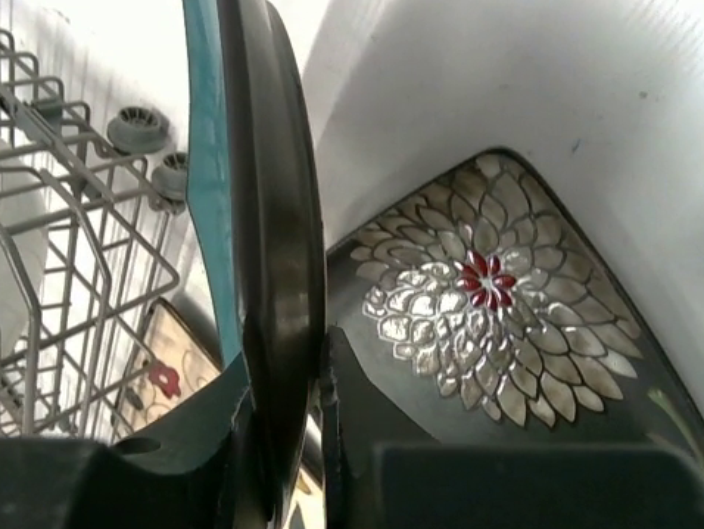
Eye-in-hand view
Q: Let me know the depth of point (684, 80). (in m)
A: 0.199
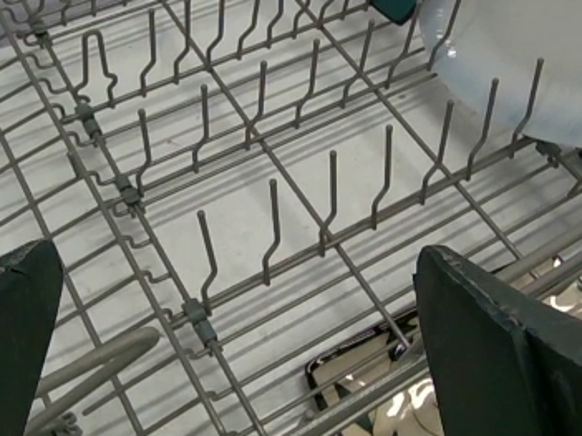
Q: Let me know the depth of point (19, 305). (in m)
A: 0.125
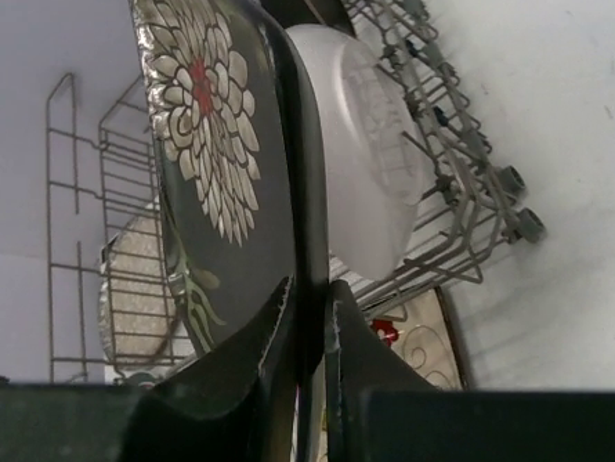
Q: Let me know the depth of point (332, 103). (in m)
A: 0.339
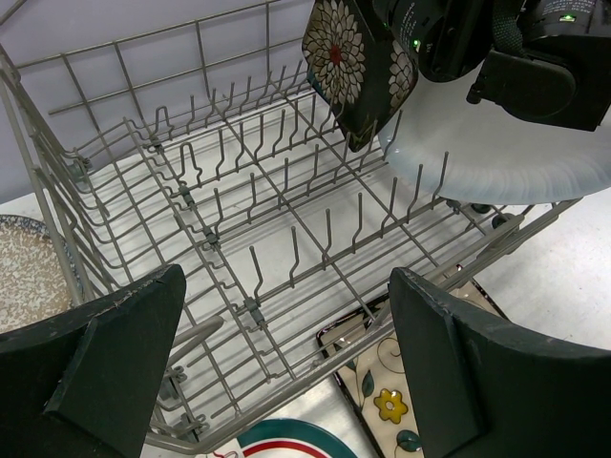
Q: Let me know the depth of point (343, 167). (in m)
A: 0.564
